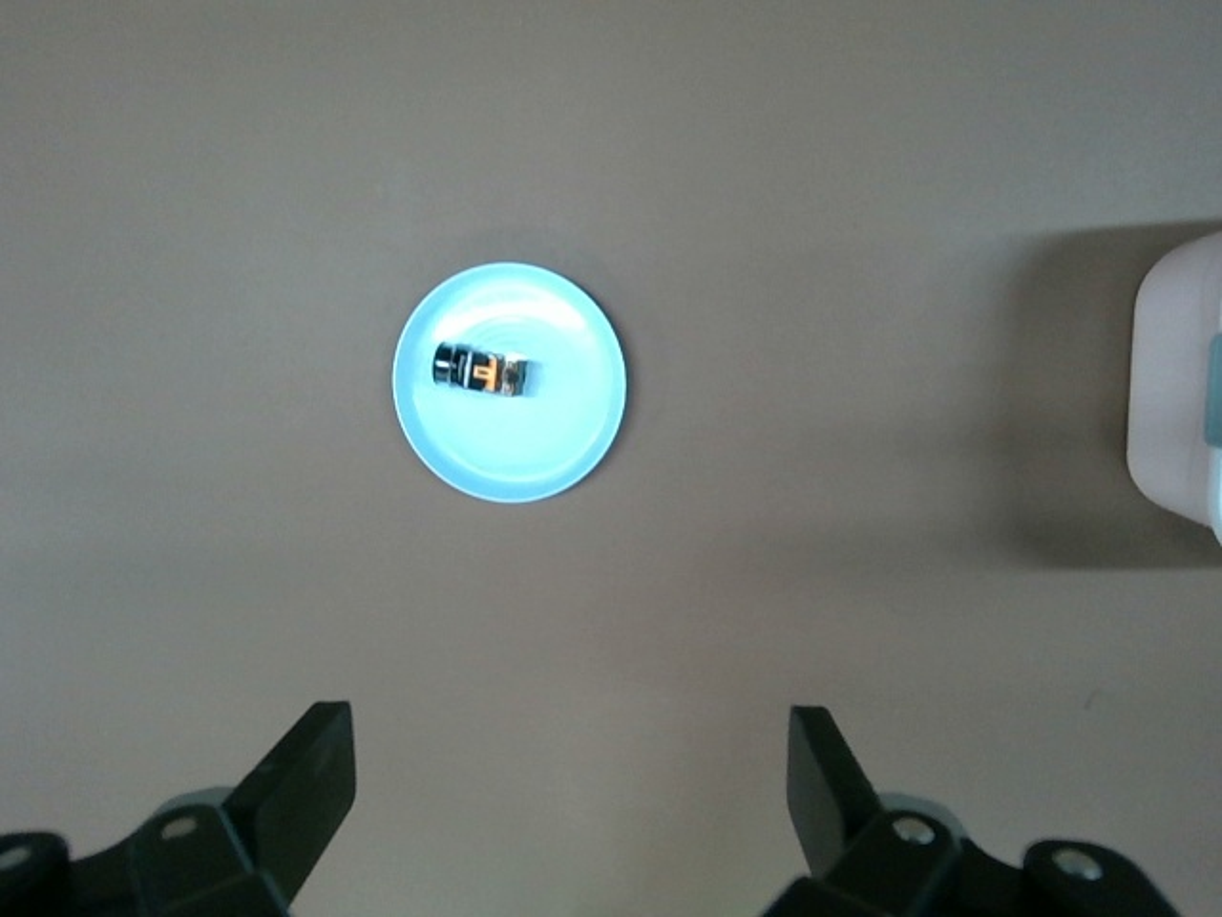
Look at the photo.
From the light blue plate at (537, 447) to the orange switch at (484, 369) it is 77 millimetres.
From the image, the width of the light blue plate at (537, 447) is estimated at 185 millimetres.
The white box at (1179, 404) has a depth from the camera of 470 millimetres.
